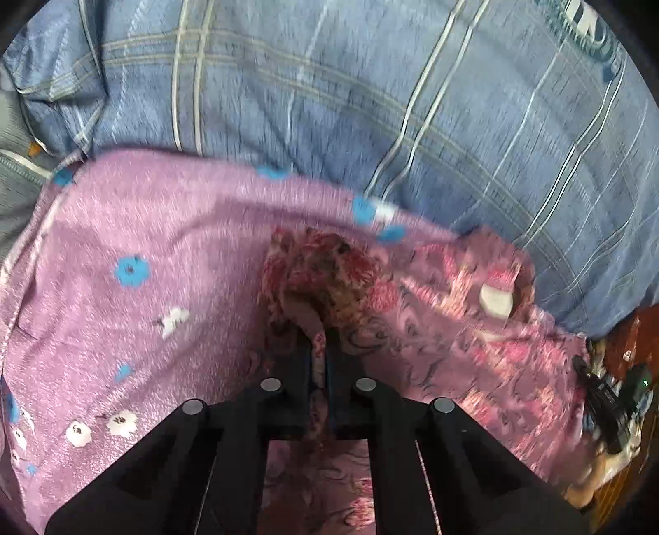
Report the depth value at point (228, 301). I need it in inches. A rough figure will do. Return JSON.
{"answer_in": 5}

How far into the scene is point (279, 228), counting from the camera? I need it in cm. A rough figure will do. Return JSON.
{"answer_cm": 15}

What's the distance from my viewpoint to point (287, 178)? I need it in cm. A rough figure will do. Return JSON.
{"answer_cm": 17}

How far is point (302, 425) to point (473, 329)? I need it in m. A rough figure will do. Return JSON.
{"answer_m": 0.15}

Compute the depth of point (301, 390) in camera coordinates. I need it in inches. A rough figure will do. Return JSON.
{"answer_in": 3}

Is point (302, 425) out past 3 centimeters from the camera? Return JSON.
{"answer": true}

